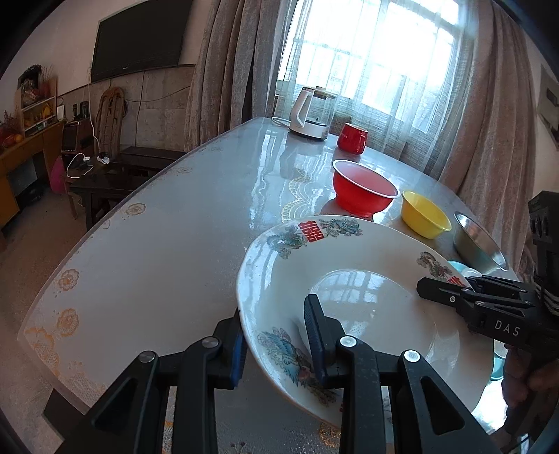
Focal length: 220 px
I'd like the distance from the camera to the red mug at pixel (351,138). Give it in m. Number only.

0.570

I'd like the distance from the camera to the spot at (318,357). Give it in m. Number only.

0.075

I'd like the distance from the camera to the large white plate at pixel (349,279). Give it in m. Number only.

0.169

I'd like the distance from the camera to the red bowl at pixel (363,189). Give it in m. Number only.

0.260

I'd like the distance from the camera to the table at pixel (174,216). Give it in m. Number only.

0.221

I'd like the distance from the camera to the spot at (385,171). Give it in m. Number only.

0.563

